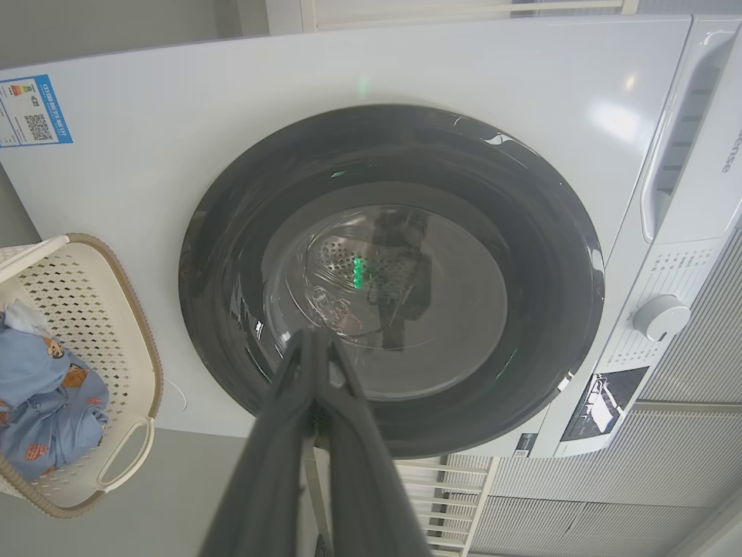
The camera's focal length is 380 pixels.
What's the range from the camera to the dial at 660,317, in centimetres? 39.9 centimetres
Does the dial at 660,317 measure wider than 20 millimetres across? yep
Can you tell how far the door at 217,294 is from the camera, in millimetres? 430 millimetres
